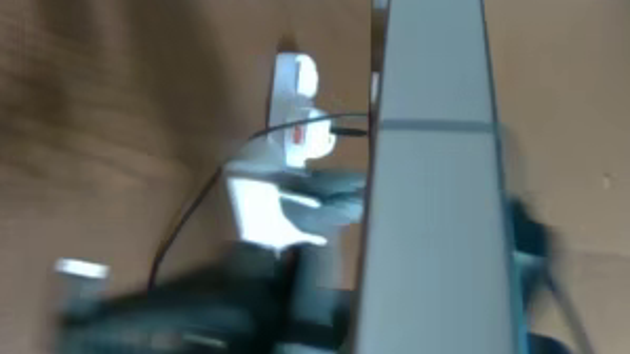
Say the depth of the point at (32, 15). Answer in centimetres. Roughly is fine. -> 42
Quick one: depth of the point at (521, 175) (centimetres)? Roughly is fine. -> 102
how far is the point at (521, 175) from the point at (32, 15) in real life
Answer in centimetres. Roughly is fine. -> 77
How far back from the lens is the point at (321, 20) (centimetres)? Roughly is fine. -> 82
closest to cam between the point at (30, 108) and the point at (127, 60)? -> point at (30, 108)
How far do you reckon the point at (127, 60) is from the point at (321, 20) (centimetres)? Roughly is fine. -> 37
